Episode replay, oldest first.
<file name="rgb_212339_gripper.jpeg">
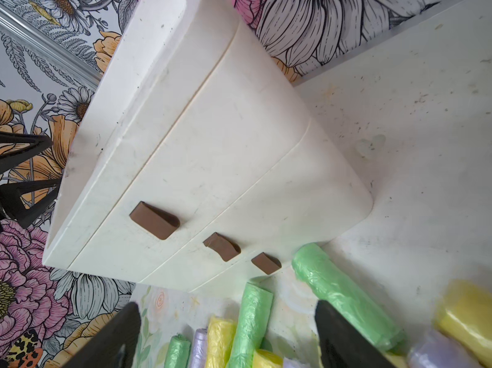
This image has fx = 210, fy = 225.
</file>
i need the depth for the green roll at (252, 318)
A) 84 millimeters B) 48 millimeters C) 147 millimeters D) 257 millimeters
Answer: D)
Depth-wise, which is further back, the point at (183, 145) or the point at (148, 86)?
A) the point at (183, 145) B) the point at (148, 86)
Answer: A)
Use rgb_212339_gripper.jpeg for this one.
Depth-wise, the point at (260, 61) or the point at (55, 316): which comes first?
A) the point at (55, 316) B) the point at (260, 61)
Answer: B)
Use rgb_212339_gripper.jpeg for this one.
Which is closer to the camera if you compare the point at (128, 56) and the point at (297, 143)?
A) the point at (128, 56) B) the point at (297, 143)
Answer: B)
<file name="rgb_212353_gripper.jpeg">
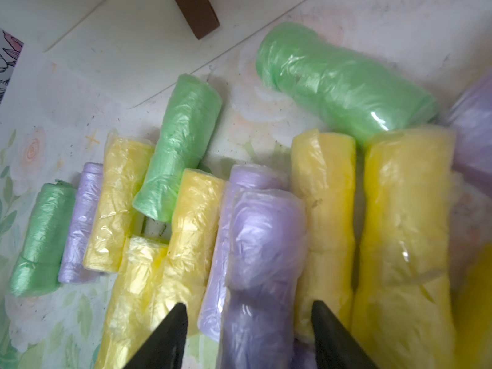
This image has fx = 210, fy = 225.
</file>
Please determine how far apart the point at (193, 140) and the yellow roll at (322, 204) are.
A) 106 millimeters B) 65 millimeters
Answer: A)
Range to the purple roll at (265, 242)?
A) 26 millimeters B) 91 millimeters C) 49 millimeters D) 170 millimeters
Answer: B)
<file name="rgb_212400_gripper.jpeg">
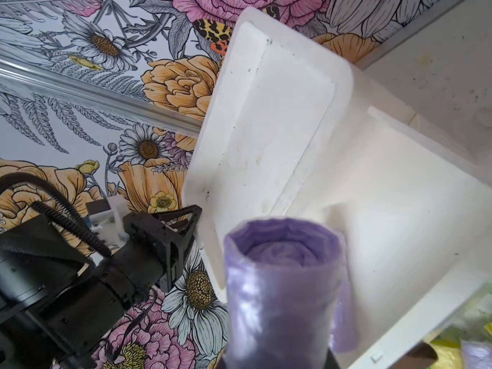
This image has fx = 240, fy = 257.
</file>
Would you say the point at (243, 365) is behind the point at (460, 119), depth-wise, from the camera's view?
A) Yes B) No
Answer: B)
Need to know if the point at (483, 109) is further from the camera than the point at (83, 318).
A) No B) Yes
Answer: B)
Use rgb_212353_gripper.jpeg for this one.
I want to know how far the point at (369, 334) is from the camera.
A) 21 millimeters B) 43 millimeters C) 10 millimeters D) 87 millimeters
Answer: D)
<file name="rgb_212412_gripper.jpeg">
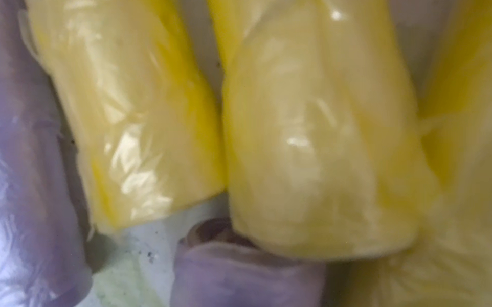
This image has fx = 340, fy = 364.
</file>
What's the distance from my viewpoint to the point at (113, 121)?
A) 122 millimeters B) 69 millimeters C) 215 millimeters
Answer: B)
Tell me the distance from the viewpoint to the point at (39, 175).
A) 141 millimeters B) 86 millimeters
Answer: B)
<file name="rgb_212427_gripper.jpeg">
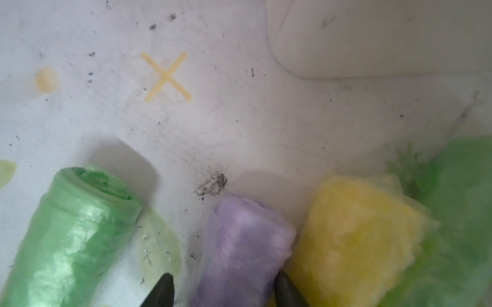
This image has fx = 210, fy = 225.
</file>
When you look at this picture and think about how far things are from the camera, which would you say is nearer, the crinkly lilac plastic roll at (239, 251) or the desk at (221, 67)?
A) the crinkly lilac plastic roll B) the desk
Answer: A)
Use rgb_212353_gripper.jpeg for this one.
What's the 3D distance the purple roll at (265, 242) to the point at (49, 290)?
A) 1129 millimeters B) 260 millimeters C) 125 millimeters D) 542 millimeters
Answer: B)
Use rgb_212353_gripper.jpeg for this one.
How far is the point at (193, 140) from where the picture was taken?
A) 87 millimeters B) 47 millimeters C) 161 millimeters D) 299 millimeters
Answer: C)
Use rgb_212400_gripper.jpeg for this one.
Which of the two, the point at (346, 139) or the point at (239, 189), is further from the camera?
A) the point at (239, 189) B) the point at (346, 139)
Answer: A)
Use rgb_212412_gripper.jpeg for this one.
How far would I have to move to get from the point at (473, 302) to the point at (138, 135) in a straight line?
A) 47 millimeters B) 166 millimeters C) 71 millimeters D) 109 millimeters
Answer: C)
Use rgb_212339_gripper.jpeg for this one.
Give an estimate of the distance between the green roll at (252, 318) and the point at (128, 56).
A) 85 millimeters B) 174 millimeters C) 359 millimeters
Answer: C)
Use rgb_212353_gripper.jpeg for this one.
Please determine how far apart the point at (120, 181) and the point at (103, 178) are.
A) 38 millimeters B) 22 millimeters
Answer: B)
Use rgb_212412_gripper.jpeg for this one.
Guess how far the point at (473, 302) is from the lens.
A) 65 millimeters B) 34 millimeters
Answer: A)
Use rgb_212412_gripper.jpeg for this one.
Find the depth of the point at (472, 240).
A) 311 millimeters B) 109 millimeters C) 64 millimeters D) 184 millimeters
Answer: C)
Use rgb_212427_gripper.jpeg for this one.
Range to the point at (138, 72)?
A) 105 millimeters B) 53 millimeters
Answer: A)
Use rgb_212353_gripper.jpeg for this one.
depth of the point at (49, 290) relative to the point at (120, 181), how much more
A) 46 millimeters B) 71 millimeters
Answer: A)
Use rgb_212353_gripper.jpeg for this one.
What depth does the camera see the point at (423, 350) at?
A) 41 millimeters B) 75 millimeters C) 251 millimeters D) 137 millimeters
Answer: B)
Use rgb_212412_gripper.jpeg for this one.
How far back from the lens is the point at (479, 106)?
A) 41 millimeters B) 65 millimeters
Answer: B)
